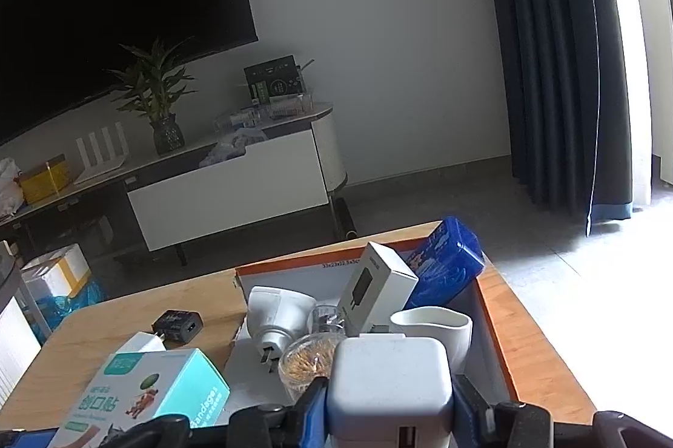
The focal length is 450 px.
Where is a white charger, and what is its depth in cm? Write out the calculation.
Position in the image: (391, 393)
Opposite edges: (327, 397), (451, 397)
Size in pixels = 451 - 327 = 124 px
Physical size ≈ 3.2 cm
Distance from the camera = focal length · physical size / size in pixels = 450 · 3.2 / 124 = 11.6 cm
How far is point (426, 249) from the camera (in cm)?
36.7
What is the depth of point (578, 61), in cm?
105.1
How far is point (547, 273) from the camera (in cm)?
113.0
